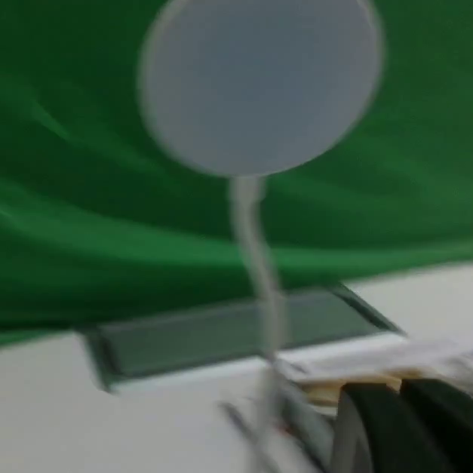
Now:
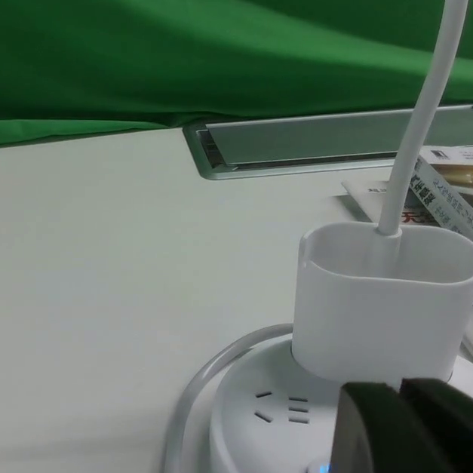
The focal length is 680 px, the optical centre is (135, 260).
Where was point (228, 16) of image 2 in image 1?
[111, 242]
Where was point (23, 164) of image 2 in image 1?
out of view
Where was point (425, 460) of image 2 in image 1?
on the gripper
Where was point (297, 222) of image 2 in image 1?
[188, 435]
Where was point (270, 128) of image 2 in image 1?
[159, 329]
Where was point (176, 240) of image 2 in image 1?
[81, 467]
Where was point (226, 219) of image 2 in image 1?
[126, 437]
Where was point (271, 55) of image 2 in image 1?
[152, 269]
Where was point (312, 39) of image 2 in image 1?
[186, 252]
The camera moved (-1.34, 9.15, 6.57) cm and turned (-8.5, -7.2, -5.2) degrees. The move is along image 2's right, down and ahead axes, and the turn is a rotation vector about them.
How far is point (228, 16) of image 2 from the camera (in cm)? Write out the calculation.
Same point in image 1: (111, 242)
Lens distortion: small
With the camera's turn undone = (111, 242) rotated by (8.5, 7.2, 5.2) degrees = (203, 141)
Shift in y = 141 - 16 = 125 px
Pixels from centre = 141 - 260 = -119 px
Depth = (focal length · move down - pixels from centre · move ahead) / shift = (680 · 9.15 - (-119) · 6.57) / 125 = (6222 - (-781.83)) / 125 = 7003.83 / 125 = 56.0 cm
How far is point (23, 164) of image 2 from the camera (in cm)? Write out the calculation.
Same point in image 1: out of view, so can't triangulate
Estimated depth ≈ 58.5 cm
